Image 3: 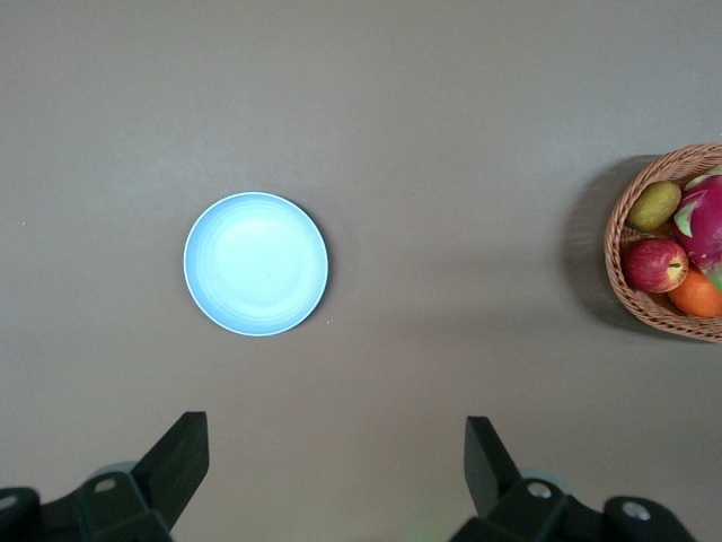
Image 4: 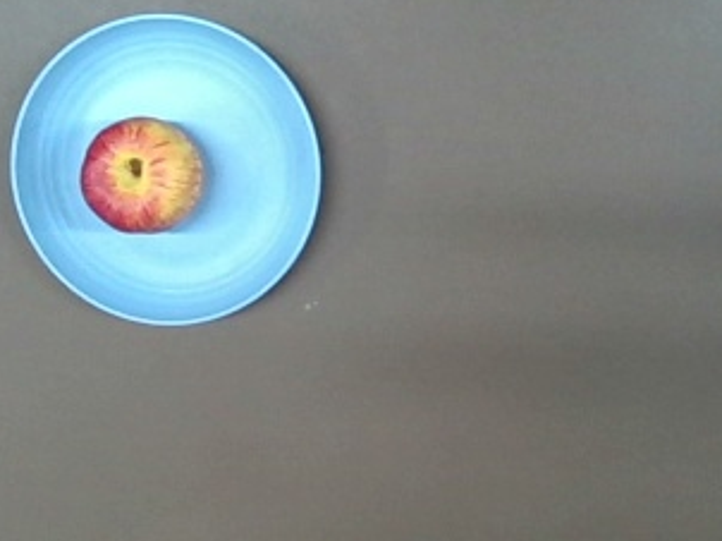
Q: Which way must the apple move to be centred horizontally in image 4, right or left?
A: right
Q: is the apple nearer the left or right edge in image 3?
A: right
